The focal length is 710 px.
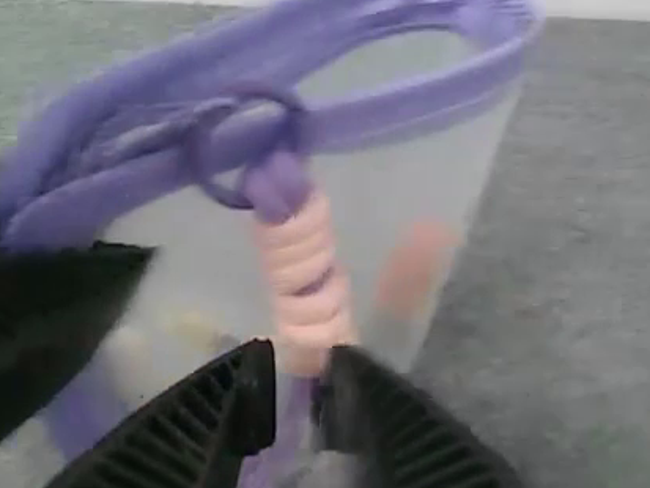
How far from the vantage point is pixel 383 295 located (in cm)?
34.2

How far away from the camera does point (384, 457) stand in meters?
0.096

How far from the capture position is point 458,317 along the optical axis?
1.079 feet

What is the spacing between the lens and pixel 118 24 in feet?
1.452

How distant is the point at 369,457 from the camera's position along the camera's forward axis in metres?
0.098

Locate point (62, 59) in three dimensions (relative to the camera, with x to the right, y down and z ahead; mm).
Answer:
(-157, -110, 423)

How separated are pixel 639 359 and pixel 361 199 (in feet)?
0.514

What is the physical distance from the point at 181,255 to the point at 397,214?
11.4 cm

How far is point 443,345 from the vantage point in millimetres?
320

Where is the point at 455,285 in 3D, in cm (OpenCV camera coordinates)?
(6.2, 2.0, 33.9)

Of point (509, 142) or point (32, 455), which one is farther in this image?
point (509, 142)

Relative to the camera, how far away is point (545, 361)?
317mm

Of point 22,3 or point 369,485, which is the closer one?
point 369,485

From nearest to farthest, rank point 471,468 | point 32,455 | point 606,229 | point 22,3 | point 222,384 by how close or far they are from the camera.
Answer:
point 471,468, point 222,384, point 32,455, point 606,229, point 22,3

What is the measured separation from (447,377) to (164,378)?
0.124 meters

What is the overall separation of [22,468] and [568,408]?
226mm

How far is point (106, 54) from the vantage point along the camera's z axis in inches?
16.81
